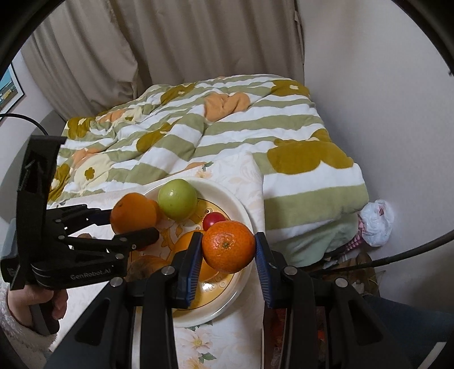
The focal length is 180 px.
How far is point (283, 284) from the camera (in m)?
0.069
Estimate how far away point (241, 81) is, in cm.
88.3
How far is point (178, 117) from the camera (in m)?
0.732
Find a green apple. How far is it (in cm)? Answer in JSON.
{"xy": [177, 197], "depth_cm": 21.2}
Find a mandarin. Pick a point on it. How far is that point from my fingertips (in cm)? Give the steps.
Where the fingertips would meet: pixel (229, 242), depth ≈ 12.9 cm
Mandarin: pixel (229, 242), depth ≈ 10.3 cm
Forward = object depth − fingertip depth = 10.3 − 12.9 = -2.6 cm
Right of the fingertips ≈ 0.0 cm
Down from the fingertips ≈ -0.7 cm
Straight-line distance = √(forward² + right² + down²) = √((-2.6)² + 0.0² + (-0.7)²) = 2.7 cm
